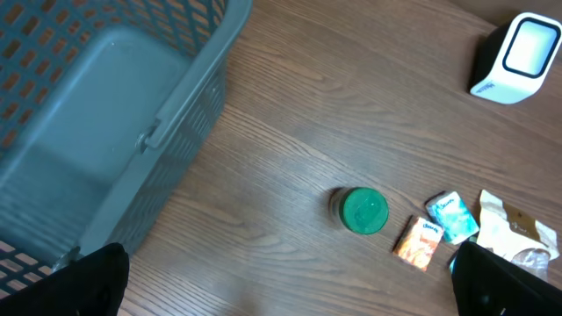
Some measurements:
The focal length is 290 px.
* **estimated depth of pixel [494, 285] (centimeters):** 7.7
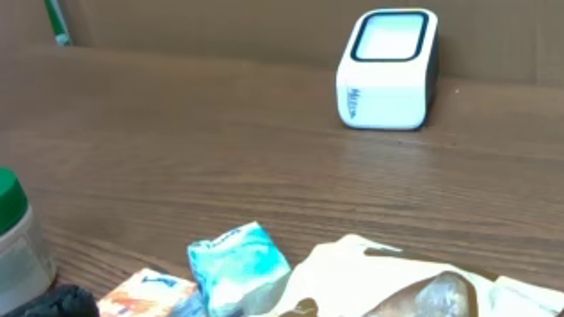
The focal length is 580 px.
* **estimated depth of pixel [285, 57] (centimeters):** 80.8
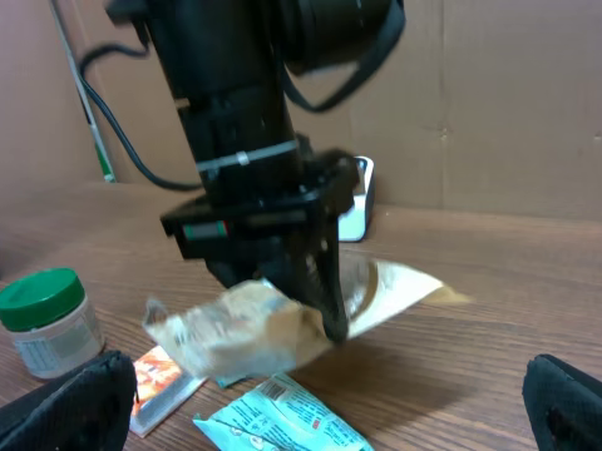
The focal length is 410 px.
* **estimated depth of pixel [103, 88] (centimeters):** 99.9
